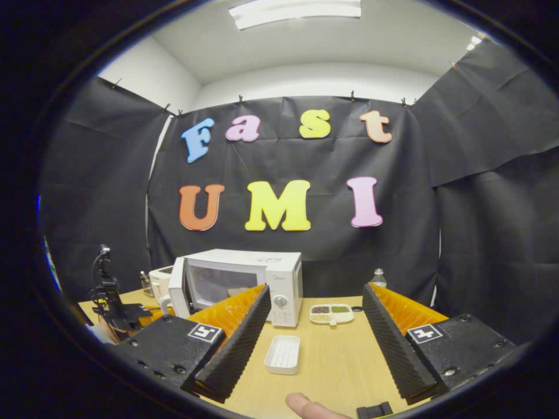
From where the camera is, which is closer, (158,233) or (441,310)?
(441,310)

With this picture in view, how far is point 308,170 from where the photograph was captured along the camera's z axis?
1002 mm

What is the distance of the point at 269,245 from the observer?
97.6 cm

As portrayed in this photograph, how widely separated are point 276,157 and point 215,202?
461 millimetres

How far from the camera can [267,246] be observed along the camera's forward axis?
97.8 centimetres

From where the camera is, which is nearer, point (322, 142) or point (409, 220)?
point (409, 220)

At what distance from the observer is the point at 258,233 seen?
997 millimetres

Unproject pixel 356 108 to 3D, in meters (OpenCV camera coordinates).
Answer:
(0.485, -0.786, 1.009)

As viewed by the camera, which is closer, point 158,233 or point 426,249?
point 426,249

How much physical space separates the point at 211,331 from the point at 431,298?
3.821ft

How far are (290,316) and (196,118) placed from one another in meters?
1.496

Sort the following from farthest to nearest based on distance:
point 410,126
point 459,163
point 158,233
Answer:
point 158,233
point 410,126
point 459,163

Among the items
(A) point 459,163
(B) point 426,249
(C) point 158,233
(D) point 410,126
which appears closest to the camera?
(A) point 459,163

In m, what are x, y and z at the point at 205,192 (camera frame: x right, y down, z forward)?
(-0.460, -0.119, 1.081)

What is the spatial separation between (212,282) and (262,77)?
1.783 meters

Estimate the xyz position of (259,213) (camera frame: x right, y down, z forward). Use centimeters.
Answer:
(-10.6, 2.3, 100.9)

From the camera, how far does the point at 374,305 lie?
0.101m

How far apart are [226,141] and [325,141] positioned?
24.50 inches

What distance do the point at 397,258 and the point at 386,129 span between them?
889 millimetres

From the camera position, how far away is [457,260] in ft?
1.808

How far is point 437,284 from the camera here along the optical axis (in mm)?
657

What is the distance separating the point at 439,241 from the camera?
2.346ft

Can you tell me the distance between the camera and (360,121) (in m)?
0.977
